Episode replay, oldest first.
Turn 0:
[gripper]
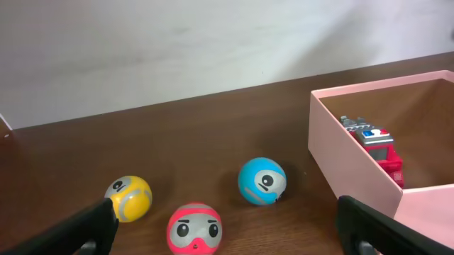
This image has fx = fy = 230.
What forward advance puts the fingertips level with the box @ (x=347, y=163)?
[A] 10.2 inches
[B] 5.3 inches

B

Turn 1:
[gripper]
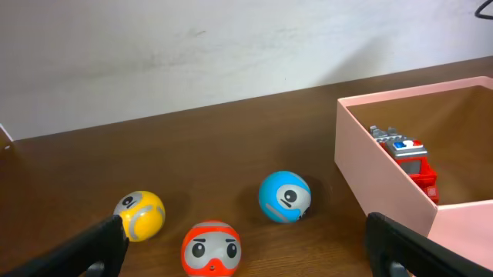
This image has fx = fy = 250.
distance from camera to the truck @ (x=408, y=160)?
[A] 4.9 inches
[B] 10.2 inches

B

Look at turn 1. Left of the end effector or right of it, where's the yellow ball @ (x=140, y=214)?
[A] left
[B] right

A

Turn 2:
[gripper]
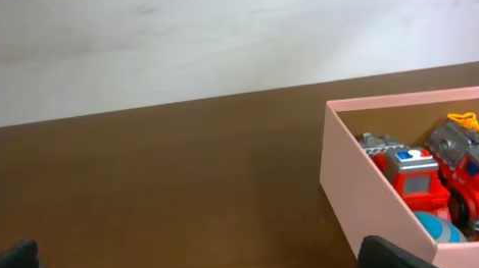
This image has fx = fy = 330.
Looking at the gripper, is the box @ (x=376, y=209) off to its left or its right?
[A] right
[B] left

A

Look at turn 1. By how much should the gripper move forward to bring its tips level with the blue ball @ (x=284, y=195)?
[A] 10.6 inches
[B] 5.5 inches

B

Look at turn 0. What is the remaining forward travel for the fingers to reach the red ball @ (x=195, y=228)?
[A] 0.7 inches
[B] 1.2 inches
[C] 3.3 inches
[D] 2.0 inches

C

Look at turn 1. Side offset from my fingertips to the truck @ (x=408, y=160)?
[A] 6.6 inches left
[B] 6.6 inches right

B

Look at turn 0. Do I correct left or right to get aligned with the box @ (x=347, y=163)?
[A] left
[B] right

B

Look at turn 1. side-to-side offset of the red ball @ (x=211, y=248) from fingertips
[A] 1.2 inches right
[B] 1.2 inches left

B

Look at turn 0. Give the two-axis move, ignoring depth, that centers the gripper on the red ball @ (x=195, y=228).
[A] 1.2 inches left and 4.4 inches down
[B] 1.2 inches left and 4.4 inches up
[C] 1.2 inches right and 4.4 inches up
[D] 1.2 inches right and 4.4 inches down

A

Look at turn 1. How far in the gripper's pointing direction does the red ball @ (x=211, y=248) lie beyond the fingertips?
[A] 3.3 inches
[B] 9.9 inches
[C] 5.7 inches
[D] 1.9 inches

A

